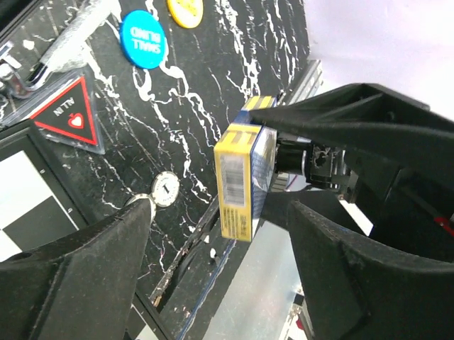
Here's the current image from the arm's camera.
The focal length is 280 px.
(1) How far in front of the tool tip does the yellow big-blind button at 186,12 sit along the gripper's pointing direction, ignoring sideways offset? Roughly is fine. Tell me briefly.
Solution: 24 centimetres from the fingertips.
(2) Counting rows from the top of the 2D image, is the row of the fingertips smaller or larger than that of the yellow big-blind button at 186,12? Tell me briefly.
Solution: The row number is larger for the fingertips.
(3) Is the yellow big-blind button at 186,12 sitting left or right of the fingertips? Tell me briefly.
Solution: That's left.
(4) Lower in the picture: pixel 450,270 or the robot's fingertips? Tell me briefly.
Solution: In the picture, pixel 450,270 appears lower than the robot's fingertips.
